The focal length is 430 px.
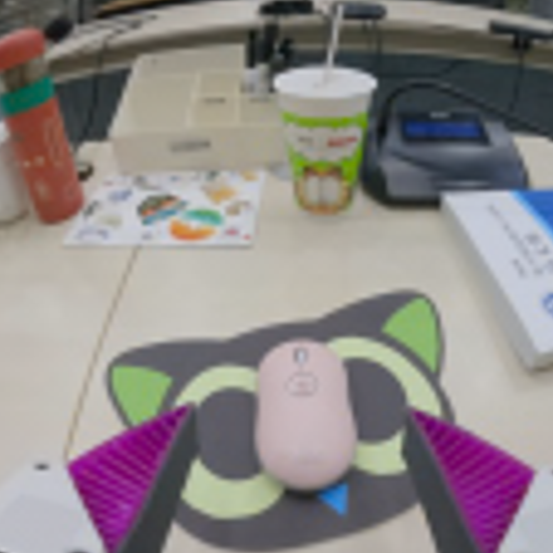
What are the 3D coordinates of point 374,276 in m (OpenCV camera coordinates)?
(0.083, 0.000, 0.360)

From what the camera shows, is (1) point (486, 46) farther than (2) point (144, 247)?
Yes

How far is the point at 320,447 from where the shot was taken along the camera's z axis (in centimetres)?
21.8

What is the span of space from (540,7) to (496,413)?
4178 mm

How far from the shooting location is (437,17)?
4.598 ft

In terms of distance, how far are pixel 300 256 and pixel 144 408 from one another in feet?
0.623

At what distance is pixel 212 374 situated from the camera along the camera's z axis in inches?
11.59

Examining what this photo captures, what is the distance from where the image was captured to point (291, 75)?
0.368m

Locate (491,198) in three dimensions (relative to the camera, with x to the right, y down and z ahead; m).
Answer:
(0.222, -0.079, 0.399)

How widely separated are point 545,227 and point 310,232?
0.766ft

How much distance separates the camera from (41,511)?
7.7cm

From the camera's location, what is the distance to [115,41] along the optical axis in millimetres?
1373

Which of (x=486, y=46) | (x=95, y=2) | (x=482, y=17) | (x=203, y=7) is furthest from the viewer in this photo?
(x=95, y=2)

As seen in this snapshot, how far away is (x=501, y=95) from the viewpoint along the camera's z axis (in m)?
2.419

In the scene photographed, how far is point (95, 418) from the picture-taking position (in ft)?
0.890

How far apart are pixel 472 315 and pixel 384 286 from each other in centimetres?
7.8

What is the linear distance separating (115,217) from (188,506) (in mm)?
325

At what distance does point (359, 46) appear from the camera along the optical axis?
4.406ft

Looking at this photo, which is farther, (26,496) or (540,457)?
(540,457)

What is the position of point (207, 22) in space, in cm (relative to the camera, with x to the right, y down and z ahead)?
(-27.1, -95.0, 139.4)

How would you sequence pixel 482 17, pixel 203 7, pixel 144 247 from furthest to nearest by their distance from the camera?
pixel 203 7, pixel 482 17, pixel 144 247

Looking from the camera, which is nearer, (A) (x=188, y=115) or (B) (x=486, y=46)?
(A) (x=188, y=115)

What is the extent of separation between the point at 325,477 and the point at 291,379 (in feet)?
0.210
